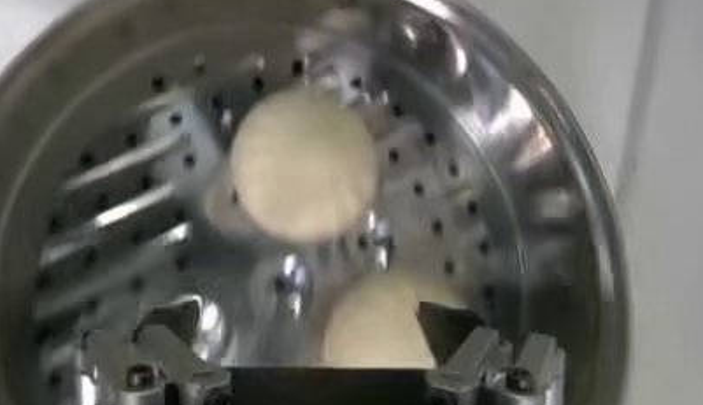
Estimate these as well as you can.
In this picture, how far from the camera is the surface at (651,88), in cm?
56.0 cm.
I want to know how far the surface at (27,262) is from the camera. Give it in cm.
26.7 cm.
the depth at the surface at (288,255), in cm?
30.5 cm.
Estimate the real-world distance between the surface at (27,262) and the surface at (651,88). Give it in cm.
54.1 cm.
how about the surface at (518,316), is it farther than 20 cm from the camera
Yes.
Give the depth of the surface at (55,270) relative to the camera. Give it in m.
0.272 m.
